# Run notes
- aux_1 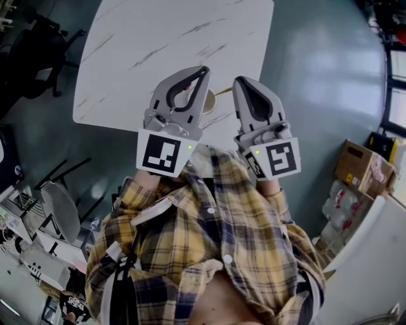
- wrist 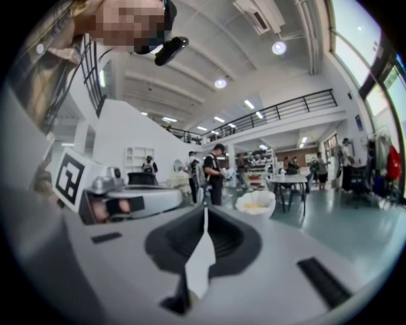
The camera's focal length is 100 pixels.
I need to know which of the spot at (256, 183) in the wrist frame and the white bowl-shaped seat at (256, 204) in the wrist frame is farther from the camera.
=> the spot at (256, 183) in the wrist frame
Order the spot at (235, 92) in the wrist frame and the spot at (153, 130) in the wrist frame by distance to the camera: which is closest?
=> the spot at (153, 130) in the wrist frame
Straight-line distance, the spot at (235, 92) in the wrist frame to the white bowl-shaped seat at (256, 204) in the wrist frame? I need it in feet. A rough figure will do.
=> ~18 ft
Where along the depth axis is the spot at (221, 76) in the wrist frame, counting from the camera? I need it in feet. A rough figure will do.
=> ~14 ft
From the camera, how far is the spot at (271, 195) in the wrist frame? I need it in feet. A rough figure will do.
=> ~5 ft
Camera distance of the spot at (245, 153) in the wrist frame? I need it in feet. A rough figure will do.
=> ~14 ft
